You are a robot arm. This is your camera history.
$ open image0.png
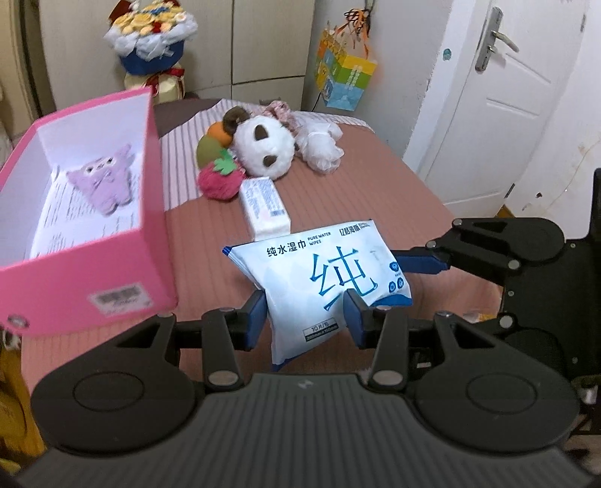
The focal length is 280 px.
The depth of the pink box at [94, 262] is 148 mm.
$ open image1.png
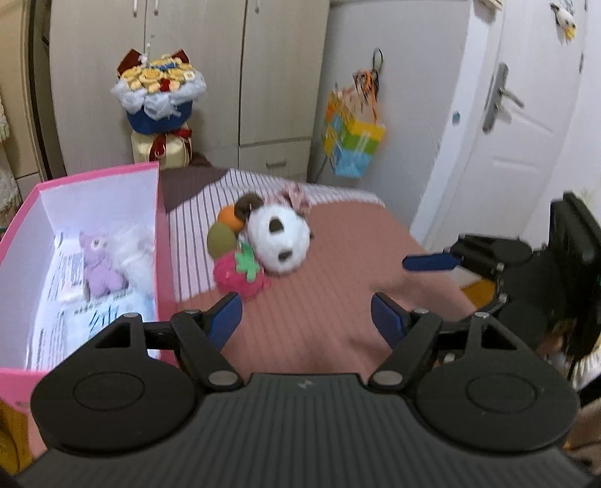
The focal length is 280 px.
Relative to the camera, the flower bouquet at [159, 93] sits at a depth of 579 mm.
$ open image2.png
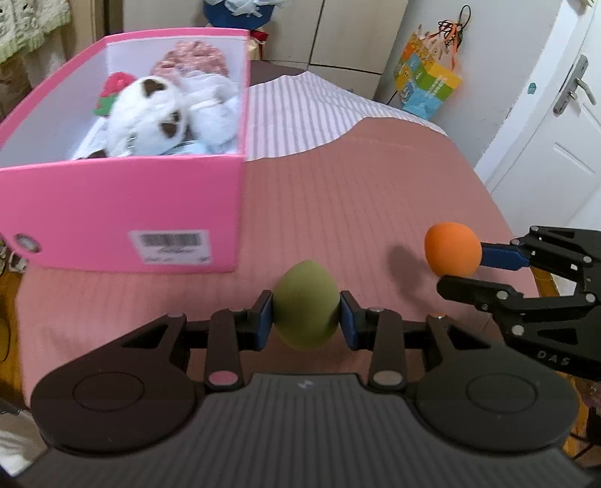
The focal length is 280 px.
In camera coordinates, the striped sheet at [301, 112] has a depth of 373 mm.
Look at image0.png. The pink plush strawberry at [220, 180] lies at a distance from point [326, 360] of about 221 mm.
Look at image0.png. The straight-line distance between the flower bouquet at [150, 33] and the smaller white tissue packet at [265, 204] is 620 mm.
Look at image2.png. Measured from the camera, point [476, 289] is 150 mm away.
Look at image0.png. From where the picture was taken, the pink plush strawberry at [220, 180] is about 307 mm away.
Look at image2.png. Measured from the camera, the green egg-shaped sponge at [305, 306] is 132 mm away.
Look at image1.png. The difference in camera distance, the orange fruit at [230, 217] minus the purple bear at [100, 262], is 88 mm.
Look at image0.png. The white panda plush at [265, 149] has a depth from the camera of 324 mm.
